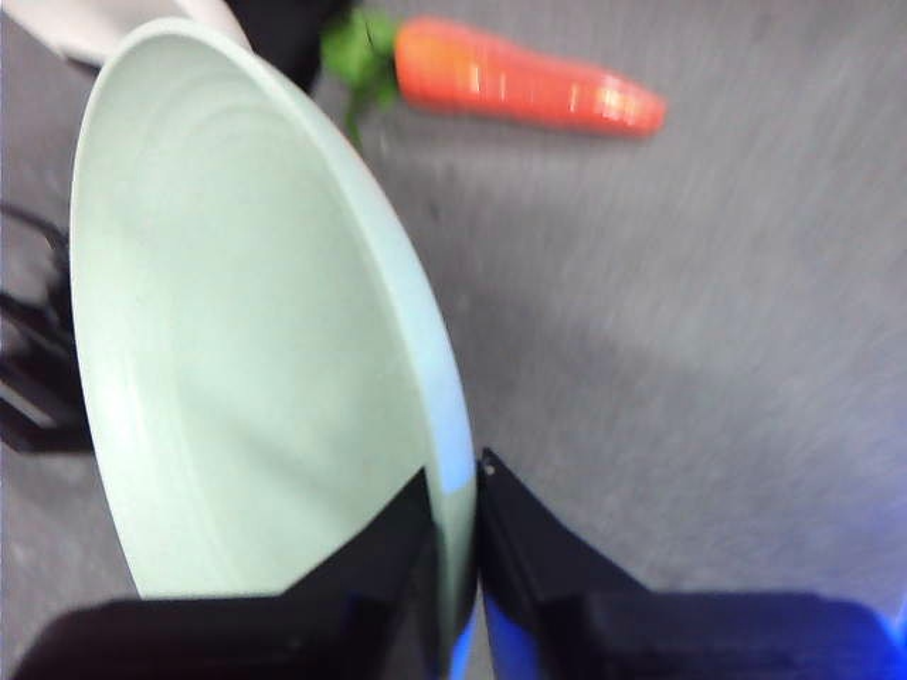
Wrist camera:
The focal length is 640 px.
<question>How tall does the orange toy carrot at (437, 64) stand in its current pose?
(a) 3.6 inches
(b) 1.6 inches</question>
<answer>(b)</answer>
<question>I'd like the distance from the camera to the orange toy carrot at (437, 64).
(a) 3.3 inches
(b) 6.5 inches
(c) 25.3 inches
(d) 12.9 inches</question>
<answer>(d)</answer>
